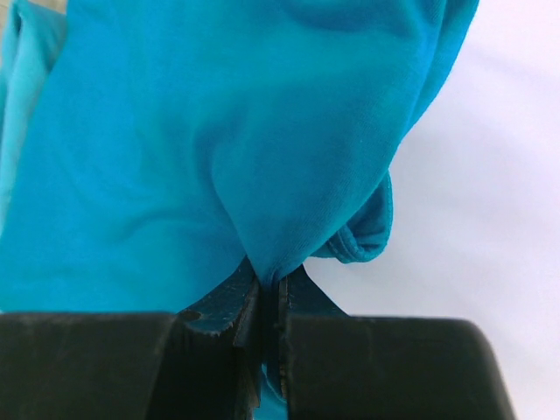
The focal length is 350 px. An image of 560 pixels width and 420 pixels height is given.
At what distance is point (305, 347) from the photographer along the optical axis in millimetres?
32

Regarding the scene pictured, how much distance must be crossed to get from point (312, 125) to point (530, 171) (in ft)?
0.509

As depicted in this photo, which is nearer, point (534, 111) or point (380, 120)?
point (380, 120)

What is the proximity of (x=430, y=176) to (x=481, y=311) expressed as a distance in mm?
99

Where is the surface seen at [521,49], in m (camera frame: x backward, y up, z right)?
(-0.205, 0.095, 0.141)

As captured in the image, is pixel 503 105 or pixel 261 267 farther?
pixel 503 105

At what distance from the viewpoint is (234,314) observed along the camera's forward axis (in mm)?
75

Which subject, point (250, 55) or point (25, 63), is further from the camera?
point (25, 63)

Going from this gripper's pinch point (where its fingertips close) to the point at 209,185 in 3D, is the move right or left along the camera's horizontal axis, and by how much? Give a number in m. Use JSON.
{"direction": "left", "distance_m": 0.031}

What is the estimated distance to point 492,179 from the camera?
22.0 cm

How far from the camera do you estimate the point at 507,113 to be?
0.212m

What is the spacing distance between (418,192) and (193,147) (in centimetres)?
17.5

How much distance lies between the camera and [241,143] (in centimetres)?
14.4

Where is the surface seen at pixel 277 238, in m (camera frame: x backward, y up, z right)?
(-0.119, -0.011, -0.003)

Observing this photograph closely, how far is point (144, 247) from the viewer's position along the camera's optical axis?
18.4 cm

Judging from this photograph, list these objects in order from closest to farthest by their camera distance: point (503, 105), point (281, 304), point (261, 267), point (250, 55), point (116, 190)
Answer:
point (281, 304) < point (261, 267) < point (250, 55) < point (116, 190) < point (503, 105)

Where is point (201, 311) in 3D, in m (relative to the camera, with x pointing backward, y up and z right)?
(-0.076, -0.023, -0.019)

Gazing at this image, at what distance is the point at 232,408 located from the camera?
0.065 meters

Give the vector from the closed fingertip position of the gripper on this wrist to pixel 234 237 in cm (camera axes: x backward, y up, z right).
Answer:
(-1.8, 0.4, -2.0)

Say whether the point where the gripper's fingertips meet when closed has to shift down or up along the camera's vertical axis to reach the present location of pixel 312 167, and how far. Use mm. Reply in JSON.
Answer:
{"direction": "up", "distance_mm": 33}

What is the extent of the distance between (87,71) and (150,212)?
0.290 ft

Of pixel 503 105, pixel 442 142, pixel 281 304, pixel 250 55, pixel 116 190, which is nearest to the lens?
pixel 281 304

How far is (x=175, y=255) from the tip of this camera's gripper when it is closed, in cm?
6.1

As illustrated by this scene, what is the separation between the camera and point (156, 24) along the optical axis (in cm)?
16.2

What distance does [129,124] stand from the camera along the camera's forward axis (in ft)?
0.596

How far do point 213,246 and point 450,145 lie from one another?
0.581 ft

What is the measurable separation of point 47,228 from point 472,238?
0.873ft
